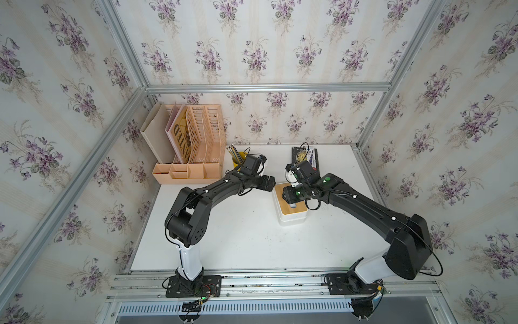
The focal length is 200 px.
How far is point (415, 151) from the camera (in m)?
0.865
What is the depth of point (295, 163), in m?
1.124
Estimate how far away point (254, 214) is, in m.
0.949
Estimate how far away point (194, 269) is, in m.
0.616
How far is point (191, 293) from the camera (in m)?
0.671
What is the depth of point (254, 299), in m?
0.726
